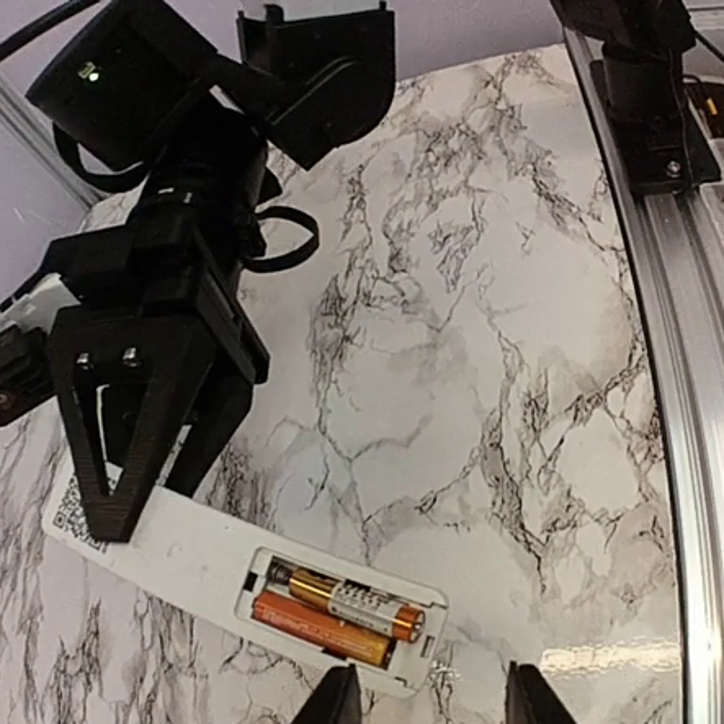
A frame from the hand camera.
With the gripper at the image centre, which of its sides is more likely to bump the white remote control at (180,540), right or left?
left
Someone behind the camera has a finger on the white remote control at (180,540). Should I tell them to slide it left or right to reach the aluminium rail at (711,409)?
right
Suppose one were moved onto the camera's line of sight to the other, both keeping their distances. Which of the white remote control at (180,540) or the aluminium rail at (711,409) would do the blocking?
the white remote control
